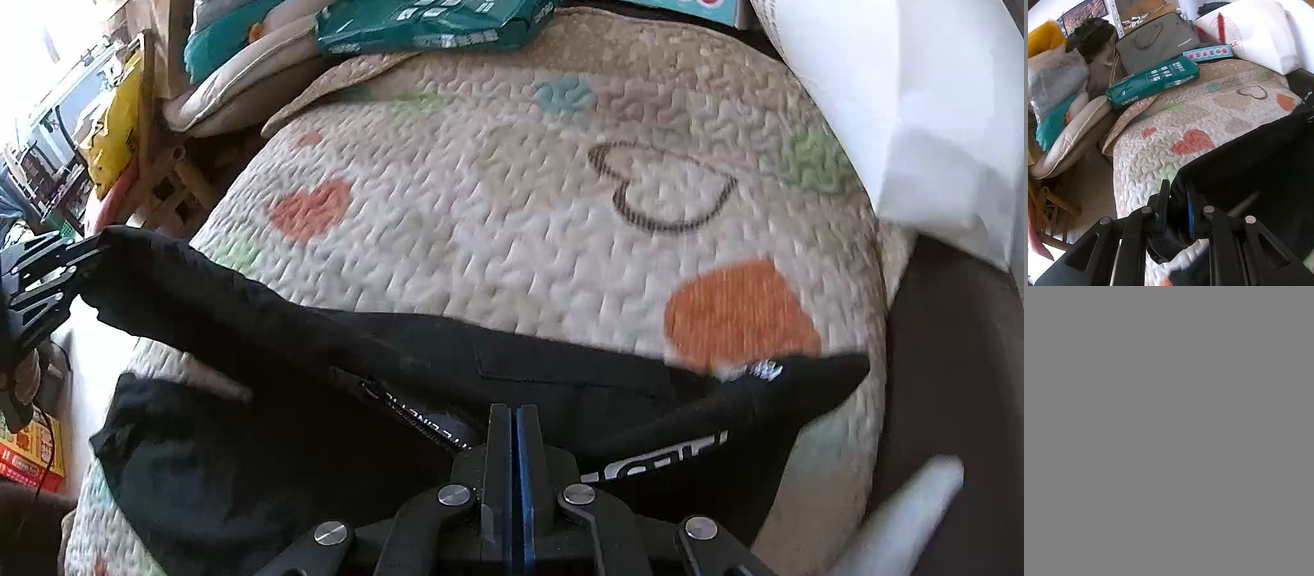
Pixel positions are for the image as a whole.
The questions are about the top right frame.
What is the depth value of the green package located at (1154,81)? Answer: 16.1 inches
Depth to the grey laptop bag located at (1156,39), please. Answer: 20.5 inches
How far into the scene is the quilted heart-print blanket located at (1178,114), counting from the camera? Answer: 15.6 inches
depth of the spot at pixel (1253,81) Answer: 17.4 inches
